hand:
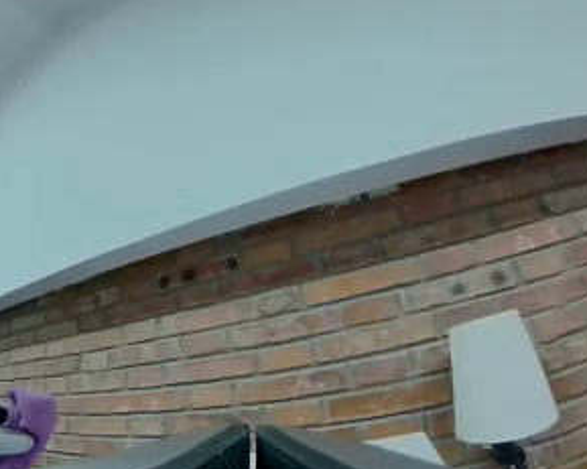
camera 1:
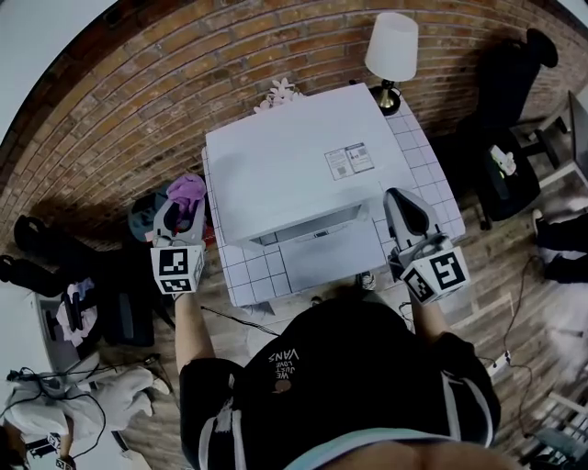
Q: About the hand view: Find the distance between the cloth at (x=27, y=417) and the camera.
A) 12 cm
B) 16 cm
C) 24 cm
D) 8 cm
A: C
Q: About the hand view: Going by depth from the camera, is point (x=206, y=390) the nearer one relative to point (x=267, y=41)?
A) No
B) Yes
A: B
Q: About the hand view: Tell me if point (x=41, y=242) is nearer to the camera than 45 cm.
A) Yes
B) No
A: B
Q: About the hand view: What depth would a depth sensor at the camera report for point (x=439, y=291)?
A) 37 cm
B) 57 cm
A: B
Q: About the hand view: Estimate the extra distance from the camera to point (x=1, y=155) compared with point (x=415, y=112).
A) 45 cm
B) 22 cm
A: A
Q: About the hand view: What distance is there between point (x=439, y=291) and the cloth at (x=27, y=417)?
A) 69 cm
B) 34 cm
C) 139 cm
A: A
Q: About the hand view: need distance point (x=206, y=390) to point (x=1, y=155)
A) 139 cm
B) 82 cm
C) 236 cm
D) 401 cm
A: A
